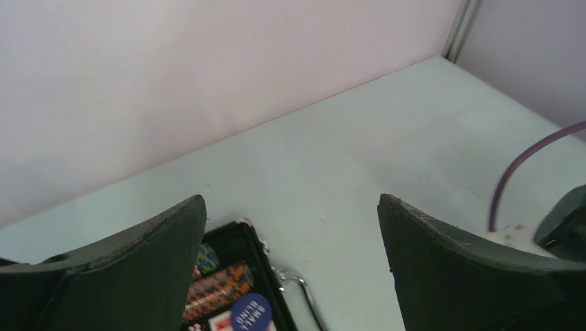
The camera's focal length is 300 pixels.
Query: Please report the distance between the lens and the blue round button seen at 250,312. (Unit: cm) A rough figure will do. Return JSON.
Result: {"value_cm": 34}
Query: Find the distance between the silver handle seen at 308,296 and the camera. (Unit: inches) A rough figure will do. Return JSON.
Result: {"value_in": 14}
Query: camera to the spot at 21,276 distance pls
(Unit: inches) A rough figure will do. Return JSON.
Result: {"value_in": 2}
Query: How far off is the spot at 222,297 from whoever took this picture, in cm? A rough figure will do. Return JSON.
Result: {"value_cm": 34}
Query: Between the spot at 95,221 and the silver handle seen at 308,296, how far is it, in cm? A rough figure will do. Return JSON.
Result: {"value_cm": 35}
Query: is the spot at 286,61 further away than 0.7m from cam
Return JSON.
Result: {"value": false}
